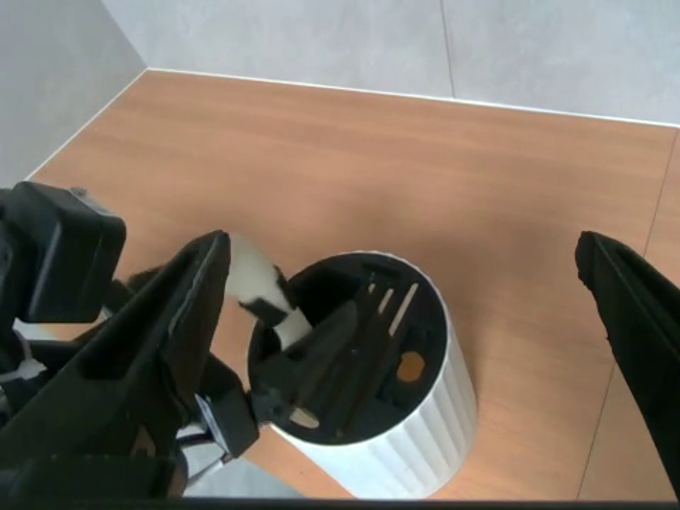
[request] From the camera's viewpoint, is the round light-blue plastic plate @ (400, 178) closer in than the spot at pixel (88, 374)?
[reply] The camera can't see the round light-blue plastic plate from here.
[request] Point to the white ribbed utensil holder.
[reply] (410, 411)
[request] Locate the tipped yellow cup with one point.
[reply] There isn't a tipped yellow cup in this view.
